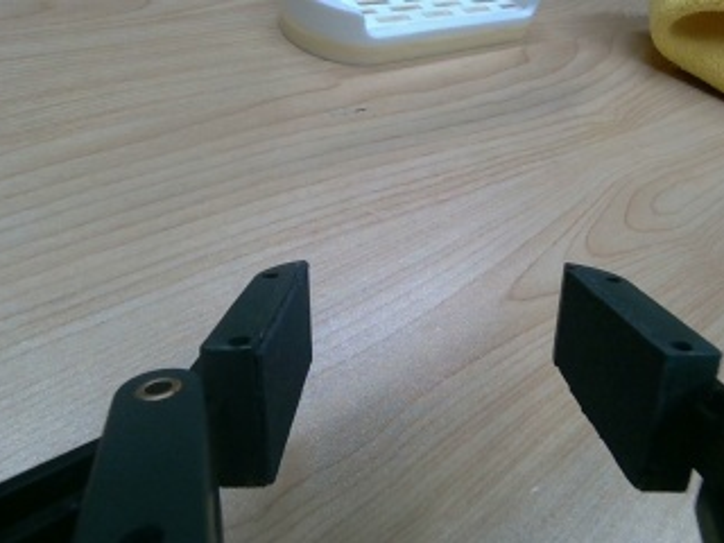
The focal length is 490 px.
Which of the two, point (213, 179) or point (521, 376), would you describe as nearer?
point (521, 376)

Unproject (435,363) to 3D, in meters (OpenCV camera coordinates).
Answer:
(0.021, 0.026, 0.141)

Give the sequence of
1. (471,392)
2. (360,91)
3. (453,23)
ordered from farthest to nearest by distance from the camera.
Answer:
(453,23)
(360,91)
(471,392)

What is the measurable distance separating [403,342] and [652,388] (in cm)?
8.0

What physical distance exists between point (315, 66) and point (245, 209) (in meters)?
0.101

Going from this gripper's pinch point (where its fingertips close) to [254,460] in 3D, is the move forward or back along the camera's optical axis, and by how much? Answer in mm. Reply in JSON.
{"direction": "back", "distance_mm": 39}

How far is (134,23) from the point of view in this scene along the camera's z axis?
0.226 metres

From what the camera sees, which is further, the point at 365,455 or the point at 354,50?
the point at 354,50

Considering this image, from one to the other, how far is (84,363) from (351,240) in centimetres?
8.4

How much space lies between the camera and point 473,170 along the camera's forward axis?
0.666 ft

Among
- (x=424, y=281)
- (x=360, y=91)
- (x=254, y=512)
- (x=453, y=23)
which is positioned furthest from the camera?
(x=453, y=23)

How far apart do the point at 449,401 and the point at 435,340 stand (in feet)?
0.063

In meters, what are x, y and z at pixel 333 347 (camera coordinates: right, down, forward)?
(-0.008, 0.021, 0.139)

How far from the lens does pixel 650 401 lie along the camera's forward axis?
0.228 ft

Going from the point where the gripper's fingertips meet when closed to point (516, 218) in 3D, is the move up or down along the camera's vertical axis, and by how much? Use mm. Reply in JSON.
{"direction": "up", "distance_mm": 28}

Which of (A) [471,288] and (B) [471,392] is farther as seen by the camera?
(A) [471,288]

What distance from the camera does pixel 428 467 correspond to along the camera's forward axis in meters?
0.122

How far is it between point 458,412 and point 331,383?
3.5cm

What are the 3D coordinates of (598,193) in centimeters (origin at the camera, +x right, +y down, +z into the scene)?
(10.3, -3.4, 20.9)

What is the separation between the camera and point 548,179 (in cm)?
20.8

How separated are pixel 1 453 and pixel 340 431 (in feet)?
0.241

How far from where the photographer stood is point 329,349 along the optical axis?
0.138 m

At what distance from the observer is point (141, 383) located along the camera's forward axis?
0.224 ft

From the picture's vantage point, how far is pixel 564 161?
21.9 centimetres

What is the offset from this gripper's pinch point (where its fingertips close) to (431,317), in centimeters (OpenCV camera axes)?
(0.6, 0.7, 3.8)

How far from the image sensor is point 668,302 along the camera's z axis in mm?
173

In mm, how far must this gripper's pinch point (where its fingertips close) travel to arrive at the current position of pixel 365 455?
41
